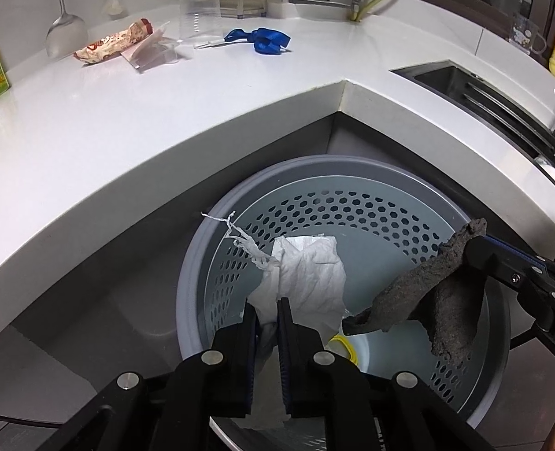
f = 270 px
[request] the red snack wrapper @ (113, 45) further than 540 millimeters from cam
[reply] No
[request] Quick one: the blue glove @ (265, 40) nearer the lens than the rag @ (437, 282)?
[reply] No
[request] In terms of distance to the camera, which is greater: the crumpled white paper towel @ (309, 278) or the open grey perforated trash bin @ (194, 278)? Answer in a sentence.
[reply] Out of the crumpled white paper towel @ (309, 278) and the open grey perforated trash bin @ (194, 278), the one further from the camera is the open grey perforated trash bin.
[request] The spot at (281, 204) is how far from the camera? Answer in a sentence.
[reply] The spot at (281, 204) lies at roughly 256 millimeters from the camera.
[request] Say which is more distant from the camera: the spot at (356, 368) or the white counter @ (133, 128). Answer in a sentence.
[reply] For the spot at (356, 368) versus the white counter @ (133, 128), the deeper object is the white counter @ (133, 128).
[request] Estimate depth: the spot at (254, 26). Tell me briefly.
[reply] The spot at (254, 26) sits 387 millimeters from the camera.
[request] Which is the far one, the spot at (296, 102) or the spot at (295, 387)? Answer in a sentence.
[reply] Of the spot at (296, 102) and the spot at (295, 387), the more distant from the viewpoint is the spot at (296, 102).
